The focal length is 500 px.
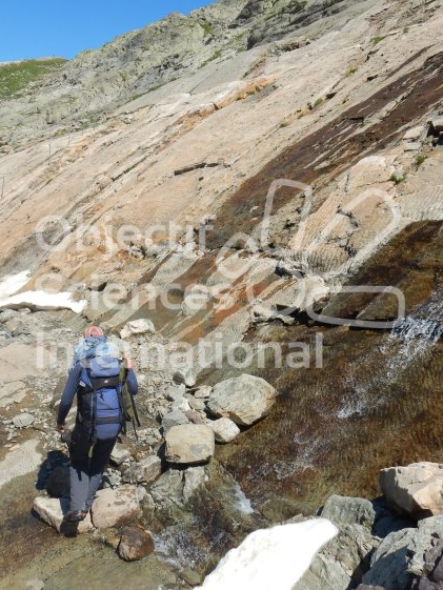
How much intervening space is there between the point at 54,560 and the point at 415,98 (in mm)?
14626

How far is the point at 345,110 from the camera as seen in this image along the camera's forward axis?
1668 cm

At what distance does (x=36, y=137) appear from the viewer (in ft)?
121

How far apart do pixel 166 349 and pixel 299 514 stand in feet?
19.1

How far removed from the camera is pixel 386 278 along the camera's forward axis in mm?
9583

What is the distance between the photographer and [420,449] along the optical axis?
6.56 metres

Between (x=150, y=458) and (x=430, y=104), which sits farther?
(x=430, y=104)

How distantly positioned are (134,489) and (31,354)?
230 inches

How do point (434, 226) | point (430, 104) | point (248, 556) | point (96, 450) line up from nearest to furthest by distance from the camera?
point (248, 556), point (96, 450), point (434, 226), point (430, 104)

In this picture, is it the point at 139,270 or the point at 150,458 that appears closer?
the point at 150,458

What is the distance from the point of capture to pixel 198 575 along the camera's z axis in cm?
595

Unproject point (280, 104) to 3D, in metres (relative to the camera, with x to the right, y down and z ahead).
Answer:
(2.47, -7.98, 20.76)

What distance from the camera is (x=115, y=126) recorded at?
29.9m

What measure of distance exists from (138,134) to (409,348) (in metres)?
21.3

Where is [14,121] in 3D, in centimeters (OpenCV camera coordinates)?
(-2026, -1700, 4846)

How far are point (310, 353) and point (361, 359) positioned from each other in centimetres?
102

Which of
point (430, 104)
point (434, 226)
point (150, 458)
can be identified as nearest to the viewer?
point (150, 458)

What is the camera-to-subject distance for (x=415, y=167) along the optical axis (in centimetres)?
1166

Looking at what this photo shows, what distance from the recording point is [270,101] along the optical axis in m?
21.4

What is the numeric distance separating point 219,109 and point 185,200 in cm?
919

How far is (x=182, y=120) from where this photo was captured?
80.1ft

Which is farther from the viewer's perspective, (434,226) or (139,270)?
(139,270)

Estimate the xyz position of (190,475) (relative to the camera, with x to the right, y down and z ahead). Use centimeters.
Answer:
(-44, 260, 738)
